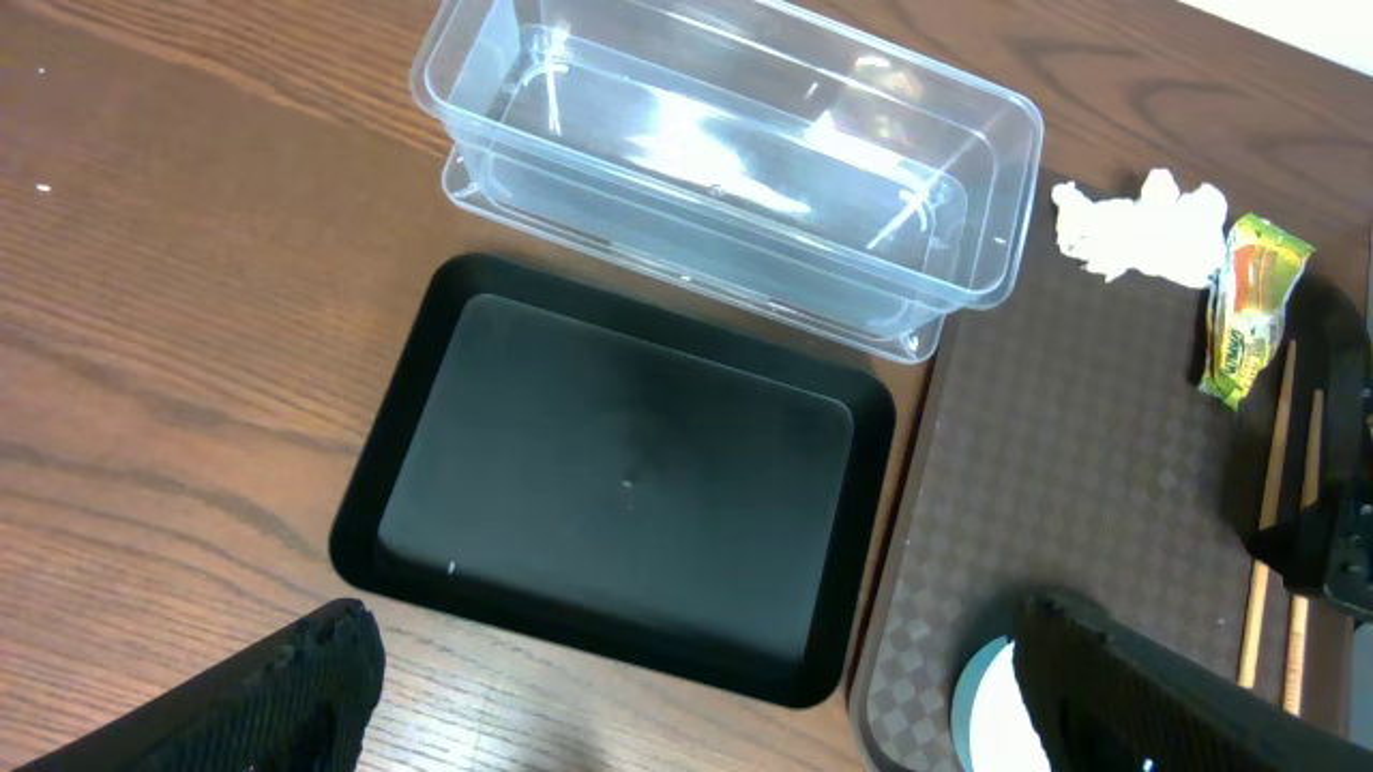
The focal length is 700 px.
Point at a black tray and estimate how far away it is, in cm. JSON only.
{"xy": [616, 485], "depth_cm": 39.9}
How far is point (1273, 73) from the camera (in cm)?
54.4
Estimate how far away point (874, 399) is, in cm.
42.3
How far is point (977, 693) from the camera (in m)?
0.381
